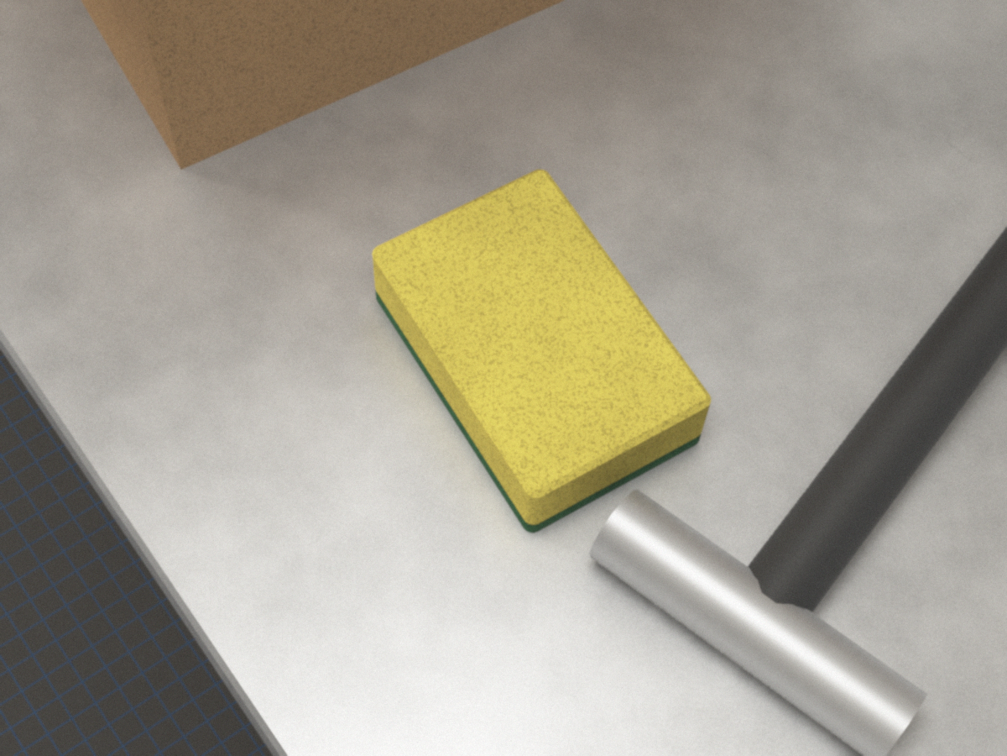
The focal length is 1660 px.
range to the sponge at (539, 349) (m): 0.55
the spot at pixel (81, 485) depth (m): 1.31
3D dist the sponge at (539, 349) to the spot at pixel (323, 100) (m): 0.15
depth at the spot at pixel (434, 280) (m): 0.56
